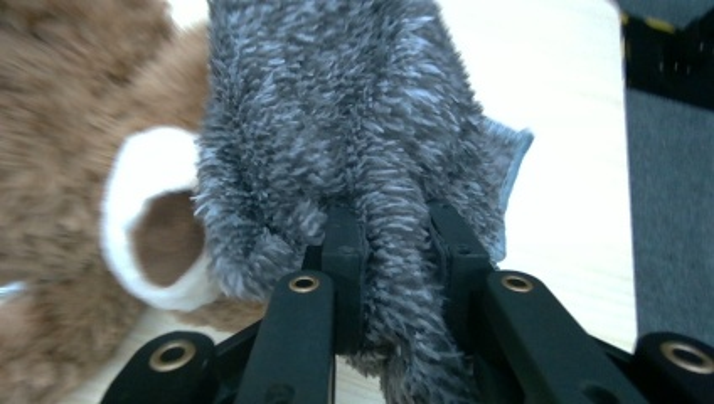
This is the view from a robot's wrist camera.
| camera depth of pixel (527, 246) (centimetres) | 23 |
| pixel (682, 152) distance from lens (centimetres) | 106 |
| pixel (309, 307) camera distance (centimetres) | 7 |
| pixel (282, 44) distance from lens (centimetres) | 10 |
| relative depth pixel (620, 241) wrt pixel (482, 260) (centimetres) | 16 |
| depth to pixel (566, 69) (centimetres) | 30 |
| direct distance pixel (682, 152)–pixel (566, 69) (centimetres) | 110 |
